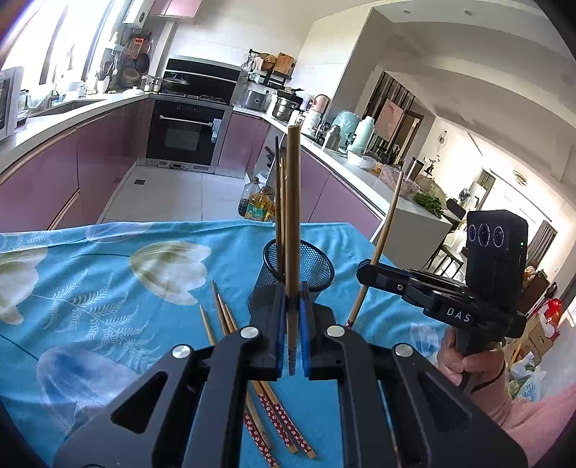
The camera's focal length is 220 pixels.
What's the camera's distance to the spot at pixel x=369, y=165? Report lengths in cm. Just the number.
Answer:
108.5
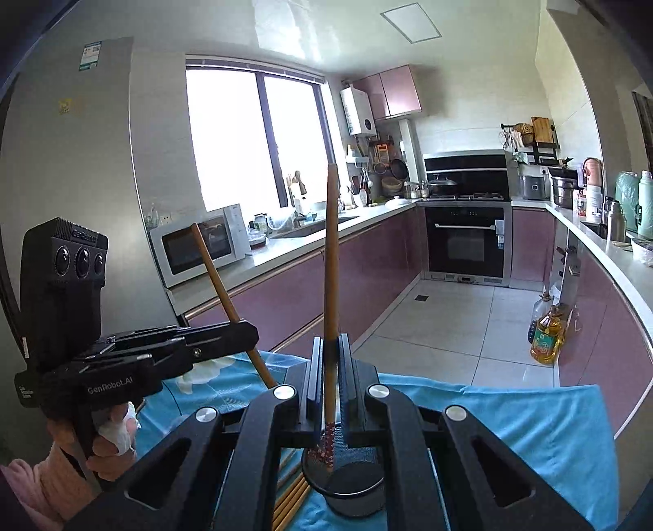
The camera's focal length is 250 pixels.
What's the camera's distance to the spot at pixel x=163, y=397? Report lengths in cm. Just the number.
Answer:
42.0
